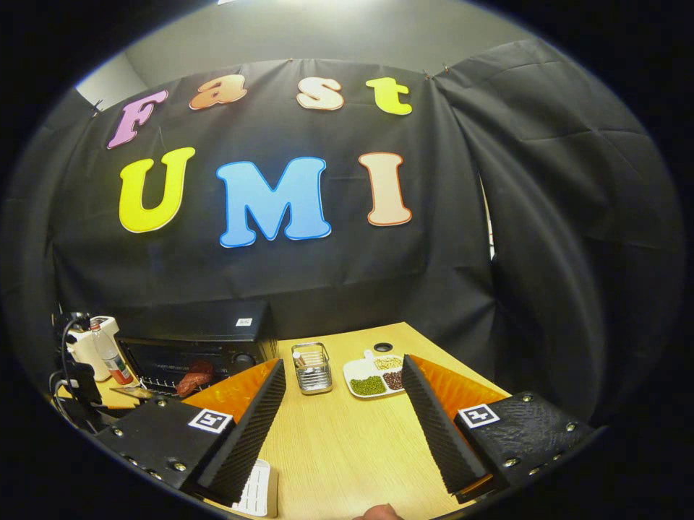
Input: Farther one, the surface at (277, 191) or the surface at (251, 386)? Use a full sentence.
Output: Looking at the surface at (277, 191) and the surface at (251, 386), the one further back is the surface at (277, 191).
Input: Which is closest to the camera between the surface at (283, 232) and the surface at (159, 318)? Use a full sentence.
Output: Between the surface at (159, 318) and the surface at (283, 232), the nearer to the camera turns out to be the surface at (159, 318).
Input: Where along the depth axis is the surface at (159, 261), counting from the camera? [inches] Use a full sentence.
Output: From the lens, the surface at (159, 261) is about 22.7 in away.
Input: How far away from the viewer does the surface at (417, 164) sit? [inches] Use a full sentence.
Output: Along the camera's viewing axis, the surface at (417, 164) is 29.8 in out.
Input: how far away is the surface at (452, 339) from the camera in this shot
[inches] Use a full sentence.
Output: The range from the camera to the surface at (452, 339) is 30.7 in.
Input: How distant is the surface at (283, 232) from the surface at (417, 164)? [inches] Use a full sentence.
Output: The segment joining the surface at (417, 164) and the surface at (283, 232) has a length of 21.6 in.
